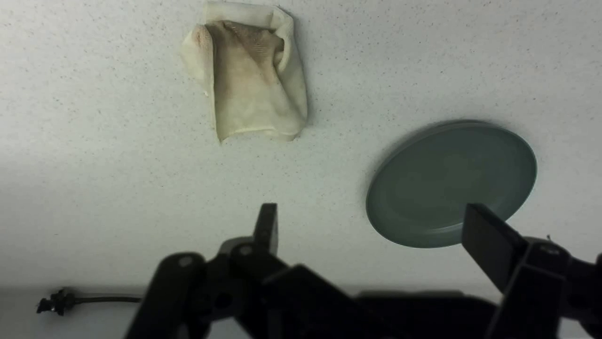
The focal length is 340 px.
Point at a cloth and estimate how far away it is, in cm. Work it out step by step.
Pixel: (254, 89)
Endpoints: (187, 71), (302, 69)
Size in the image = sqrt((302 - 187)^2 + (71 - 69)^2) = 115 px
Physical size: about 14.2 cm
Distance from the camera = focal length * physical size / size in the image = 340 * 14.2 / 115 = 42.0 cm
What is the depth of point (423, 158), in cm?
51.6
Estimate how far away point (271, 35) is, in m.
0.385
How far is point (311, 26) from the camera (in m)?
0.396
